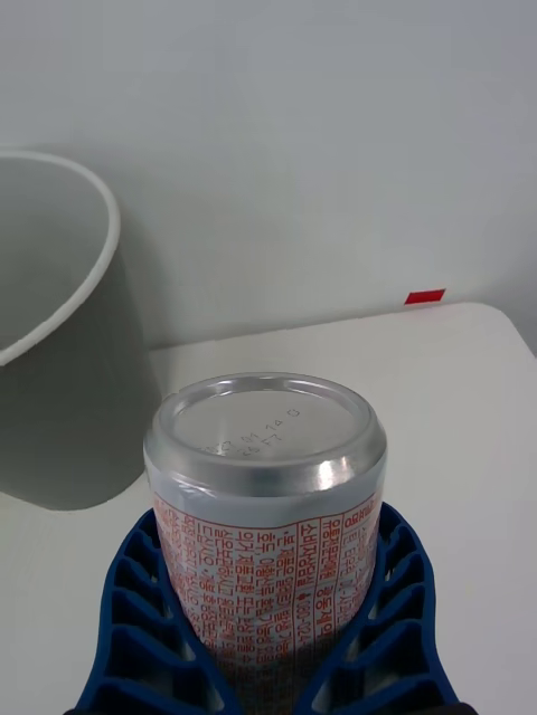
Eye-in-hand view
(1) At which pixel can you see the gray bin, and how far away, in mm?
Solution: (60,380), 242 millimeters
